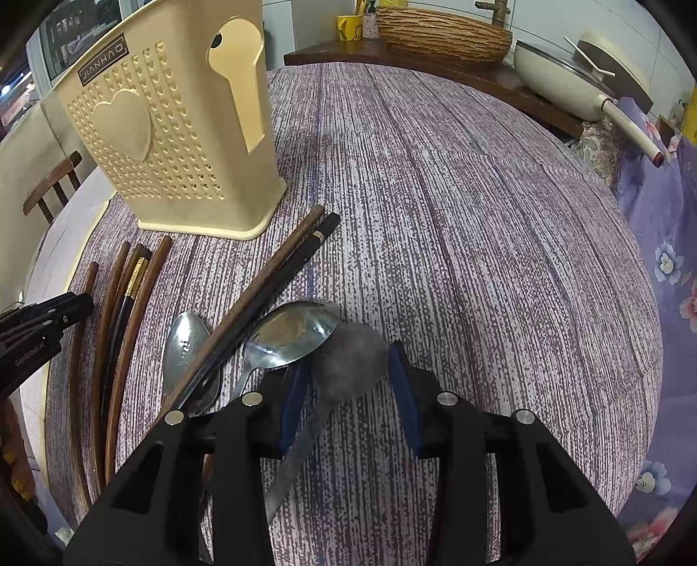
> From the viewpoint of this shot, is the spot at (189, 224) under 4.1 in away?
no
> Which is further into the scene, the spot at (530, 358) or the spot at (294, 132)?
the spot at (294, 132)
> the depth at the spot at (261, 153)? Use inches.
6 in
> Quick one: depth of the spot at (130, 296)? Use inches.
5 in
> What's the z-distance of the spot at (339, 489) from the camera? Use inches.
4 in
